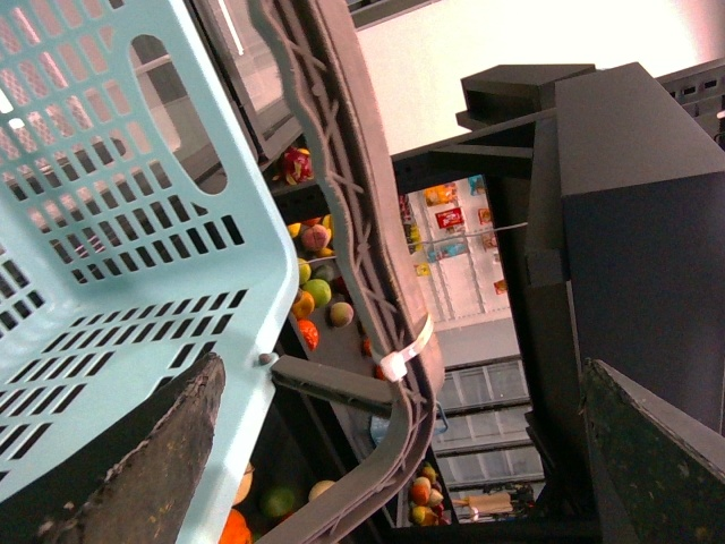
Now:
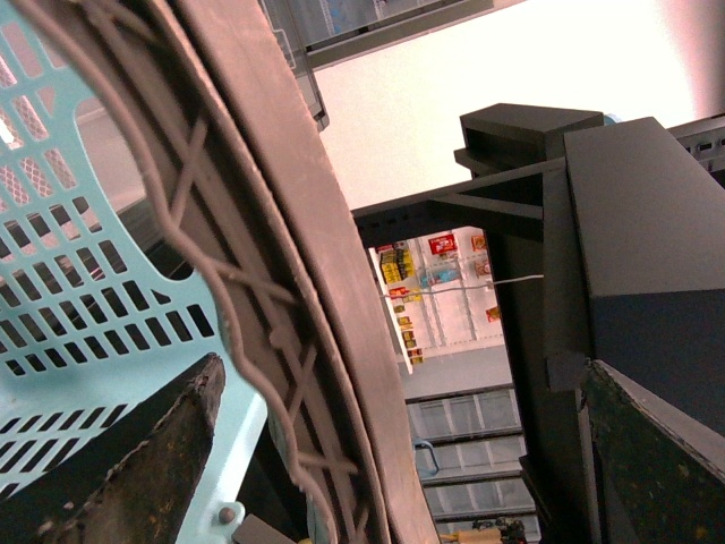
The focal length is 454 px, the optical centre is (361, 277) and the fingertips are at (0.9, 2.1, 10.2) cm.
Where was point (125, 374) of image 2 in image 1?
[169, 280]
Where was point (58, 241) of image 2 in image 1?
[115, 162]
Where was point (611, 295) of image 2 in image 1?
[578, 193]
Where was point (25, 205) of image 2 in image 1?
[88, 130]
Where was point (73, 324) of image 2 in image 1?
[126, 236]
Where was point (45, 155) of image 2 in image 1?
[105, 86]
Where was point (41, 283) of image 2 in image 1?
[101, 199]
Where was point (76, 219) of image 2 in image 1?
[130, 142]
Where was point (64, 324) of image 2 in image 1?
[119, 236]
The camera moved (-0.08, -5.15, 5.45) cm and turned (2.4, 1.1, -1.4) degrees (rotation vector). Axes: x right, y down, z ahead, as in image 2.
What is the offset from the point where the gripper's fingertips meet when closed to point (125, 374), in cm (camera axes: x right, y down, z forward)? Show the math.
In image 1: (169, 280)
Lens distortion: small
Without the rotation = (169, 280) rotated by (-2.4, -1.1, 1.4) degrees = (158, 294)
Parallax in y = 294 - 374 = -80 px
Pixels from centre = 294 - 277 = 17 px
Depth = (focal length · move down - pixels from centre · move ahead) / parallax = (454 · (-5.15) - 17 · 5.45) / (-80) = (-2338.1 - 92.65) / (-80) = -2430.75 / (-80) = 30.4 cm
Right of the camera ≈ -16.0 cm
Down from the camera ≈ 6.6 cm
Offset = (right, down, depth) - fingertips = (-16.0, 6.6, 30.4) - (0.9, 2.1, 10.2) = (-16.9, 4.5, 20.2) cm
Between the fingers? no
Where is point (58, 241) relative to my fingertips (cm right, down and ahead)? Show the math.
In image 1: (115, 162)
Lens distortion: small
Without the rotation = (115, 162) rotated by (-2.4, -1.1, 1.4) degrees = (109, 175)
Parallax in y = 175 - 241 = -66 px
Pixels from centre = 175 - 277 = -102 px
Depth = (focal length · move down - pixels from centre · move ahead) / parallax = (454 · (-5.15) - (-102) · 5.45) / (-66) = (-2338.1 - (-555.9)) / (-66) = -1782.2 / (-66) = 27.0 cm
Right of the camera ≈ -18.3 cm
Down from the camera ≈ -2.1 cm
Offset = (right, down, depth) - fingertips = (-18.3, -2.1, 27.0) - (0.9, 2.1, 10.2) = (-19.2, -4.2, 16.8) cm
Between the fingers? no
